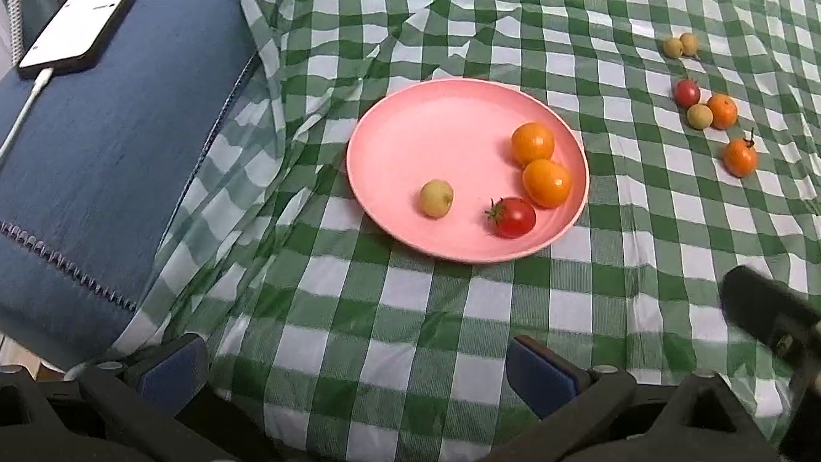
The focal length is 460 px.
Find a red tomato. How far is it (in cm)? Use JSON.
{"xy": [513, 218], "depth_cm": 31.6}
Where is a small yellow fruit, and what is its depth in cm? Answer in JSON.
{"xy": [435, 195], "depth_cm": 33.7}
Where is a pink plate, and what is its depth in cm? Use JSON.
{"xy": [452, 128], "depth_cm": 39.7}
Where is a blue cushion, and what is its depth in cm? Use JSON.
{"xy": [79, 206], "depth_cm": 24.2}
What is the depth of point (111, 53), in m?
0.288
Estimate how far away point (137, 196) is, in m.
0.288
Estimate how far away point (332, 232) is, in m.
0.353
